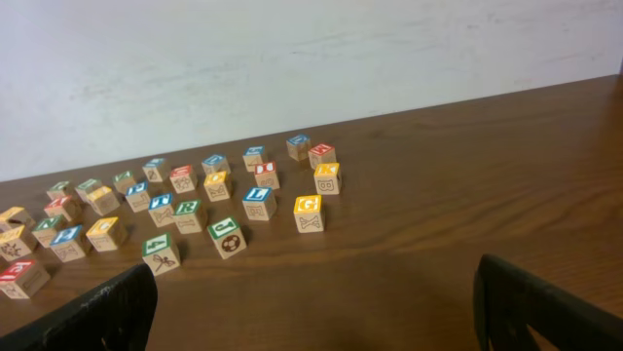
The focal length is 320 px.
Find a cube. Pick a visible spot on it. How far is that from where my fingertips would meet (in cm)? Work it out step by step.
Where the fingertips would meet: at (307, 290), depth: about 9.5 cm
Cube: at (226, 233), depth: about 34.1 cm
Forward = object depth - fingertip depth = 34.1 - 9.5 = 24.6 cm
Right of the fingertips: about -8.8 cm
Down from the fingertips: about 2.9 cm
Straight-line distance = sqrt(forward^2 + right^2 + down^2) = sqrt(24.6^2 + (-8.8)^2 + 2.9^2) = 26.3 cm
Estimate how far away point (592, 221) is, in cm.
29.7
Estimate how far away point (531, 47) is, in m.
0.549
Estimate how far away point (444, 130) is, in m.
0.504
